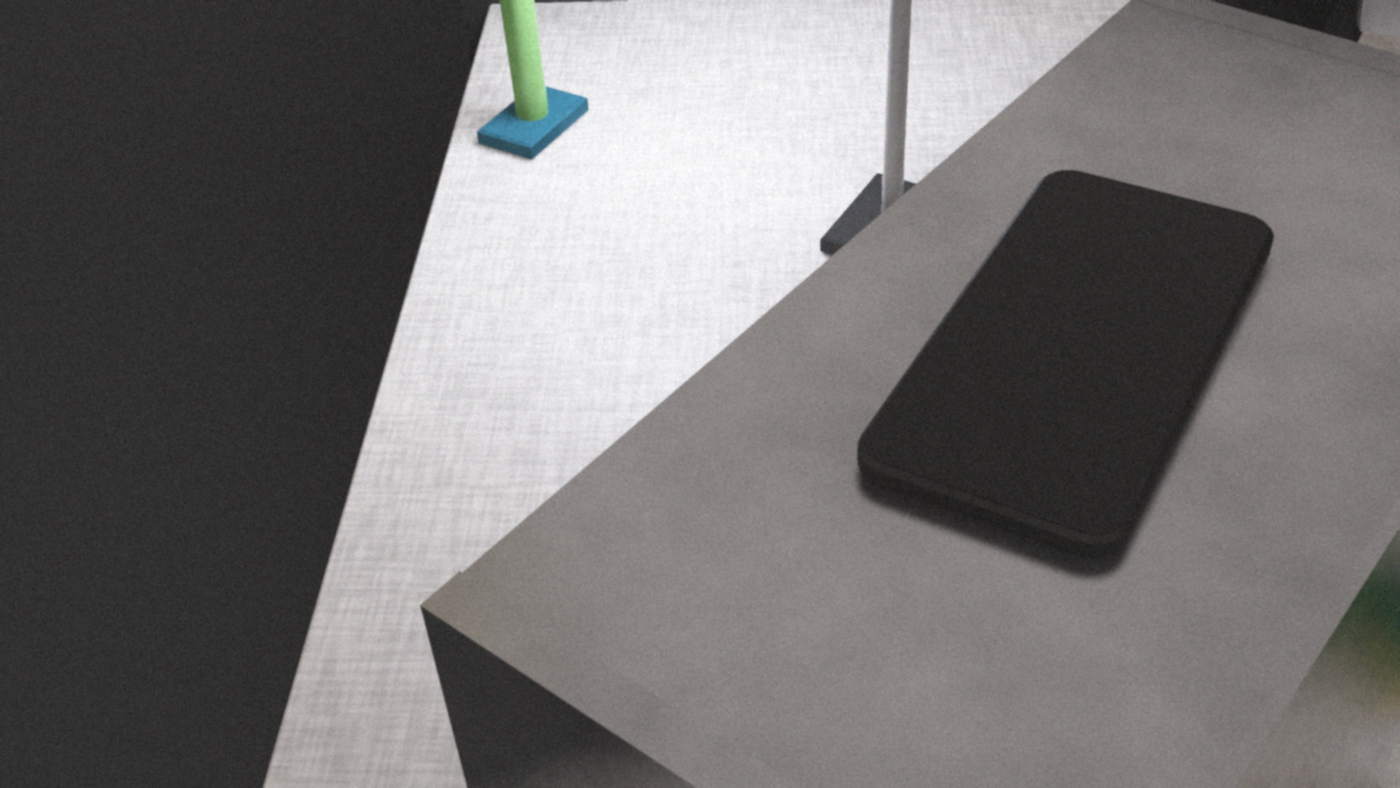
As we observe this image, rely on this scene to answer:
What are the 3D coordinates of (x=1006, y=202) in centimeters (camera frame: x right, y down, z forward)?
(10.0, -6.3, 51.3)

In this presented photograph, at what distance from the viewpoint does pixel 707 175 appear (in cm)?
120.9

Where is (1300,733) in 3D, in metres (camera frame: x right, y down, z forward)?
(0.156, 0.088, 0.407)

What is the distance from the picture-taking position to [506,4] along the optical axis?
1.185 meters

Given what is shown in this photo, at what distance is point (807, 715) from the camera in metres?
0.365

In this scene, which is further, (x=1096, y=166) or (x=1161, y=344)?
(x=1096, y=166)

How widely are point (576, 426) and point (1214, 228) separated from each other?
1.894 feet

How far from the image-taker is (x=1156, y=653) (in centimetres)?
37.4

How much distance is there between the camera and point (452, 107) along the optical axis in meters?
2.540

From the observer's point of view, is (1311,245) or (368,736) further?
(368,736)

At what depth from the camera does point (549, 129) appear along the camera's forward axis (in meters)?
1.243

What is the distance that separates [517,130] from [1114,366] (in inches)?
34.21

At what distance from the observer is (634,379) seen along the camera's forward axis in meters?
1.035

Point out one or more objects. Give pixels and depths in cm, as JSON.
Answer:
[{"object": "phone", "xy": [1070, 362], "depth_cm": 44.0}]

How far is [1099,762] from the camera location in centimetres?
35.2

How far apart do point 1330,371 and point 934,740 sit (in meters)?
0.174

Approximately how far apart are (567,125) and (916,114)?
0.281 m
